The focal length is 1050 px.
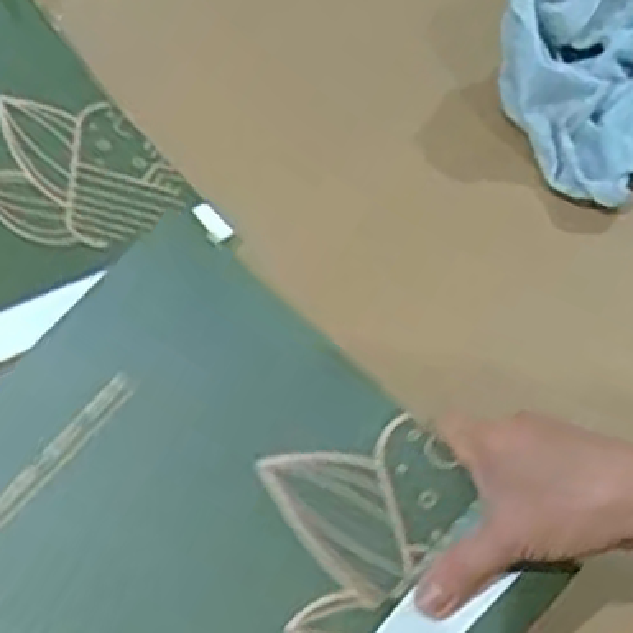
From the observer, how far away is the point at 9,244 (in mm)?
676

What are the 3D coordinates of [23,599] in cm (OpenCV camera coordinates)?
(-13.5, 13.1, 47.9)

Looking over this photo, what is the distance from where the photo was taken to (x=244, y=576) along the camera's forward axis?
1.600ft

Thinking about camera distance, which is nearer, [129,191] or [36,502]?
[36,502]

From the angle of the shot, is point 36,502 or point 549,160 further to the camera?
point 549,160

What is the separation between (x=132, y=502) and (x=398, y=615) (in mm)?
137

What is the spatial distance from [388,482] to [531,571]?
0.258 feet

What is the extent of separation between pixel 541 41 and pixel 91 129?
1.057 feet

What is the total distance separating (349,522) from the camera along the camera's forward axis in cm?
49.1

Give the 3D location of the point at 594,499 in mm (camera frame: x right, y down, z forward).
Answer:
(119, 78, 439)

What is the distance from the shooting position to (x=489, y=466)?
468 millimetres

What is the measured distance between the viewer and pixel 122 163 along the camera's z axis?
718mm

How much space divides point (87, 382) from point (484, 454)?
19.4 cm

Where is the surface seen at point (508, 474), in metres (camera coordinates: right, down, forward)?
(0.086, 0.070, 0.460)

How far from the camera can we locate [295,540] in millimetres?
490

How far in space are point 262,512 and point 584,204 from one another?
0.361 m

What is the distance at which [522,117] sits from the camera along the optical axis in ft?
2.512

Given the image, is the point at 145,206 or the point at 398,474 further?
the point at 145,206

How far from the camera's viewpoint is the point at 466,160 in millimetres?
771

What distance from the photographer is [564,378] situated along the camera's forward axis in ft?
2.133

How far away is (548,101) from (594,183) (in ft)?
0.246
